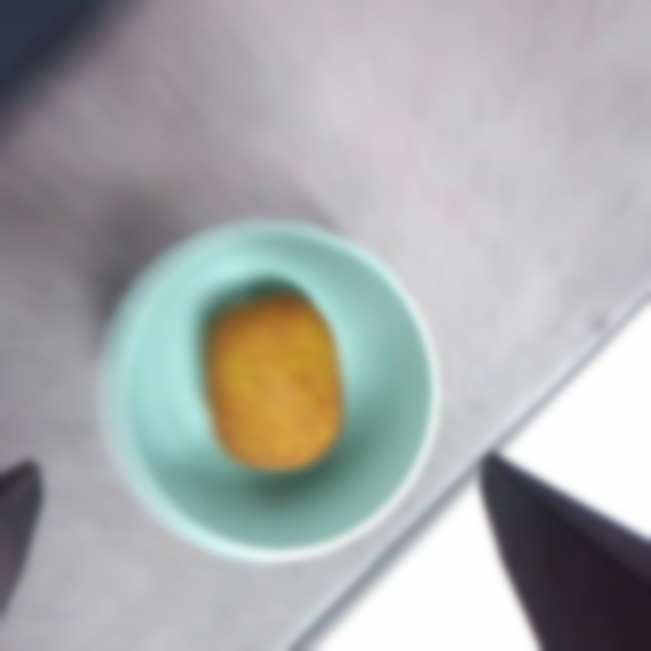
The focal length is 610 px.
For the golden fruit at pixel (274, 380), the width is 0.053 m.
